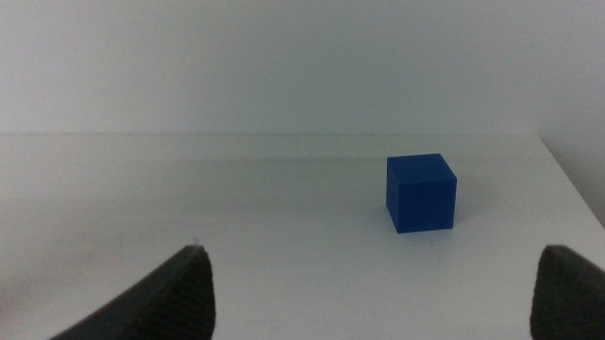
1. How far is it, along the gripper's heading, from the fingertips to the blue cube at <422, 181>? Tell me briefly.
Looks like 12 in.
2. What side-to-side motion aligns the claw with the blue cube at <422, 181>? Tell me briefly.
About 2 in to the right, I think.
